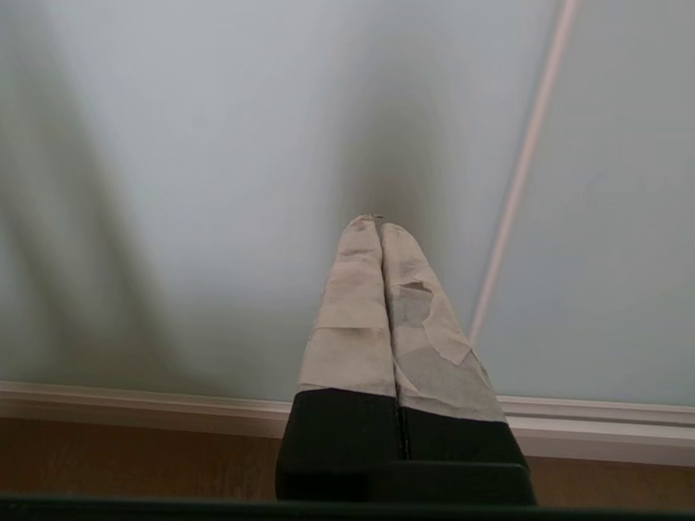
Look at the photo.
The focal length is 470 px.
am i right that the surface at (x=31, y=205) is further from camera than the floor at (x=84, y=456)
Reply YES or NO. NO
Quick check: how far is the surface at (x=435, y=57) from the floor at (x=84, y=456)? 0.730 metres
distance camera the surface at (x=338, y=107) 0.444 metres
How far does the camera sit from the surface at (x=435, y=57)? 0.416 metres
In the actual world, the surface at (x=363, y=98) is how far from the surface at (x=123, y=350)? 0.523 metres
